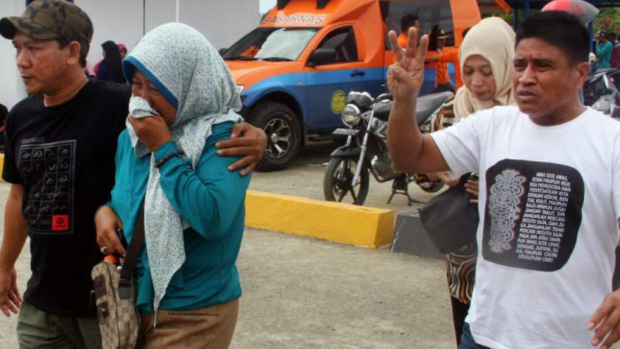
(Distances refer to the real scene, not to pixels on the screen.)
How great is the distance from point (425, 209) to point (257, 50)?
913cm

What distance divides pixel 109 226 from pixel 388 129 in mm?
909

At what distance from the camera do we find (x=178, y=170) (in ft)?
8.61

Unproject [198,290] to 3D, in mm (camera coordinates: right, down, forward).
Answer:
(-333, 346, 2768)

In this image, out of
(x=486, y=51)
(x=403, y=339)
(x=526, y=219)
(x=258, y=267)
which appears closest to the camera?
(x=526, y=219)

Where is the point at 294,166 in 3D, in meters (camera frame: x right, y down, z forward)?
(-0.20, -0.10, 12.22)

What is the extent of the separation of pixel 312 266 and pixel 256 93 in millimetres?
4741

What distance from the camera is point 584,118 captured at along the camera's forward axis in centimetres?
257

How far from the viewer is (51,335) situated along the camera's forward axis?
10.4 feet

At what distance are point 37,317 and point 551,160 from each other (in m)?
1.80

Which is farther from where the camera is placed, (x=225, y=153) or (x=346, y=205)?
(x=346, y=205)

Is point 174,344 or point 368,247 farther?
point 368,247

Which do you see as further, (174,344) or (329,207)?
(329,207)

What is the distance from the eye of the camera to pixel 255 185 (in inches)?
416

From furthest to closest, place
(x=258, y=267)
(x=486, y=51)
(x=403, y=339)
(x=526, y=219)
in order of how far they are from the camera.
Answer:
(x=258, y=267)
(x=403, y=339)
(x=486, y=51)
(x=526, y=219)

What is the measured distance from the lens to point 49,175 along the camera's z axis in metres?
3.12

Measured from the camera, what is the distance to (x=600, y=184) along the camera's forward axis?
2.47 metres

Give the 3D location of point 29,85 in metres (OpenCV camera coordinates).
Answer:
(-0.95, -0.30, 3.16)

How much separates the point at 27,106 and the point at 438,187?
6.66 m

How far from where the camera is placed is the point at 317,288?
6.25 m

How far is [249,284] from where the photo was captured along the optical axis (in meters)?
6.39

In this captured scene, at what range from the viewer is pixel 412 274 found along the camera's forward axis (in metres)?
6.55

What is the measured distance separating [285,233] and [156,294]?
5144mm
